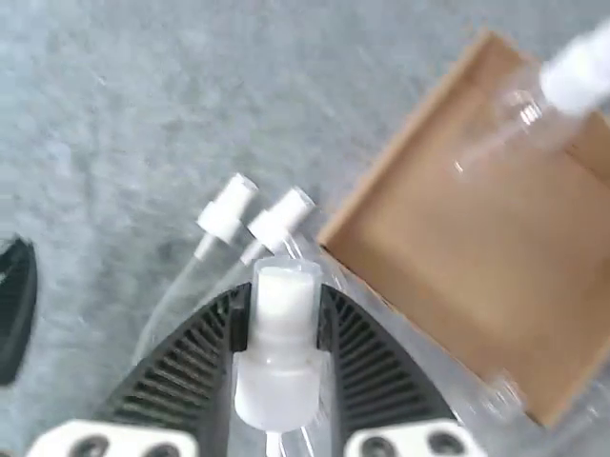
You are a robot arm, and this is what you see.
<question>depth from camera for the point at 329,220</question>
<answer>11.4 in from the camera.</answer>
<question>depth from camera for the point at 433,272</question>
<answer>11.1 in from the camera.</answer>
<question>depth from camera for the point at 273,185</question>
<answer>11.6 in from the camera.</answer>
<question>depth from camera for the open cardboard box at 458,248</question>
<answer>11.1 in from the camera.</answer>
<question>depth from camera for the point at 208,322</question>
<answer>4.3 in from the camera.</answer>
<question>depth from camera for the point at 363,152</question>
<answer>11.6 in from the camera.</answer>
